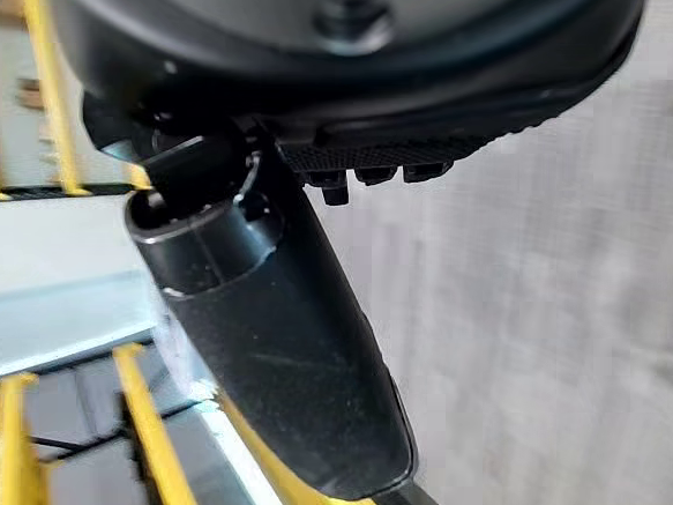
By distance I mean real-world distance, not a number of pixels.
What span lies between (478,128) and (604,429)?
0.756m

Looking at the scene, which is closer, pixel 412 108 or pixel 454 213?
pixel 412 108

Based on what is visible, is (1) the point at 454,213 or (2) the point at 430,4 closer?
(2) the point at 430,4

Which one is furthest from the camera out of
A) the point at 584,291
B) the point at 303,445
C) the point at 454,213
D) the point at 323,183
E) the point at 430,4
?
the point at 454,213

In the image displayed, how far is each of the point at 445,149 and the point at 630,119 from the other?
615mm

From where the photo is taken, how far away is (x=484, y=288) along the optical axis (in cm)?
73.9

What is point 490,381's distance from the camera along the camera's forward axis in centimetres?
76.3

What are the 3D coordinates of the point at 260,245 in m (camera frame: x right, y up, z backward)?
(-0.014, 0.001, -0.064)

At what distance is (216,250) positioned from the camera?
0.199 ft

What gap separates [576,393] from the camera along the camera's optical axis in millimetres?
625

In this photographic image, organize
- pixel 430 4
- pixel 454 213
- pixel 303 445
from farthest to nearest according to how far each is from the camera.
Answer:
1. pixel 454 213
2. pixel 303 445
3. pixel 430 4

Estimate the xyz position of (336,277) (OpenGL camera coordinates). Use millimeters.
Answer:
(0, -6, -79)

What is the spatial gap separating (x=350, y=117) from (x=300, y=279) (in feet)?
0.107

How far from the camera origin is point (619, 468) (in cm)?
58.6

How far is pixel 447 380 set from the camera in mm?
858

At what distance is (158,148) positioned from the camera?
68 mm

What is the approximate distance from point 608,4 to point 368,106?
0.040 metres

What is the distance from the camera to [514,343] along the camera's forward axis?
705mm

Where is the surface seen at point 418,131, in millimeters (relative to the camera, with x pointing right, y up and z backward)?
(17, 25, -71)

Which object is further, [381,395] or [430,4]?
[381,395]

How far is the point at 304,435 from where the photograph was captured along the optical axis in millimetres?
77

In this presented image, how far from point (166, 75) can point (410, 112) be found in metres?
0.041

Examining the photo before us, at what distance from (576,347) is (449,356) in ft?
0.930
